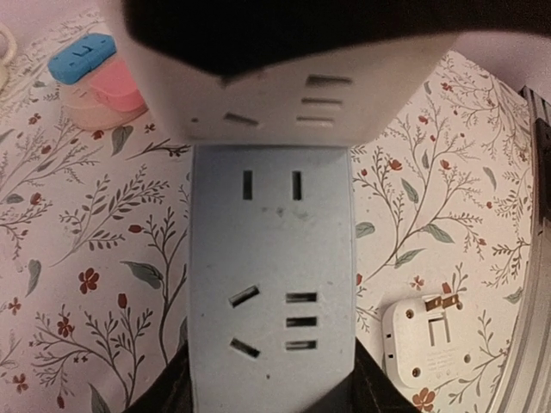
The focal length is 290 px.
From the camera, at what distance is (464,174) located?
0.233m

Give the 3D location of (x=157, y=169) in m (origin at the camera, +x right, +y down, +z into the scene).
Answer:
(-0.086, -0.025, 0.207)

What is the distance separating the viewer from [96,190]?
0.195 m

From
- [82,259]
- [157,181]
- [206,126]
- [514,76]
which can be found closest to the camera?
[206,126]

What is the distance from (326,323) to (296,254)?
0.064ft

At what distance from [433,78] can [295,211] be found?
1.133ft

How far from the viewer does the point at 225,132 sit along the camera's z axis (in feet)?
0.206

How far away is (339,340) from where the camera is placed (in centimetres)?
6.9

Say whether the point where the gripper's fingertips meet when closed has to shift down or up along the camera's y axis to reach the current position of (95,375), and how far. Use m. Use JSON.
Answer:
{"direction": "down", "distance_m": 0.051}

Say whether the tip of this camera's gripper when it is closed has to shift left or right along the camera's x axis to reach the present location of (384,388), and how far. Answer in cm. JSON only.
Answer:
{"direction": "right", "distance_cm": 2.8}

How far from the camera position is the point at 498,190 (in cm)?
22.8

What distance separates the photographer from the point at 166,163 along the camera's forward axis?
211mm

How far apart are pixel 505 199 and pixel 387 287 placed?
0.169m

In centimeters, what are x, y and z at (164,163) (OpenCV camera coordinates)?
(-8.1, -2.9, 21.1)

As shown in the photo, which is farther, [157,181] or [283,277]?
[157,181]

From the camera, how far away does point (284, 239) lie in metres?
0.073

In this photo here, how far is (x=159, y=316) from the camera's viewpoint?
157mm

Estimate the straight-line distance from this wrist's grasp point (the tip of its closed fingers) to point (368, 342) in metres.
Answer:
0.092

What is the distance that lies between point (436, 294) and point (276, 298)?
5.58 inches

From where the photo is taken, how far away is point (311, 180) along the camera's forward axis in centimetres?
7.6

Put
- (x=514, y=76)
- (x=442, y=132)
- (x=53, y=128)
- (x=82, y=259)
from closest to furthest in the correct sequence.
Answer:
(x=82, y=259) → (x=53, y=128) → (x=442, y=132) → (x=514, y=76)

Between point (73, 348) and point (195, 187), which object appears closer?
point (195, 187)

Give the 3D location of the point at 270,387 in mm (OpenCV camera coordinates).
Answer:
(-1, 47, 65)

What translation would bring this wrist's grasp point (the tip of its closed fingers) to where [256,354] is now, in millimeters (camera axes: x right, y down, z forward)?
(-5, -14, -27)

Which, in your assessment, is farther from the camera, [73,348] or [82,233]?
[82,233]

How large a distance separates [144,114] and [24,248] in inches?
5.95

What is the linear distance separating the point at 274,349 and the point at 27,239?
0.212 meters
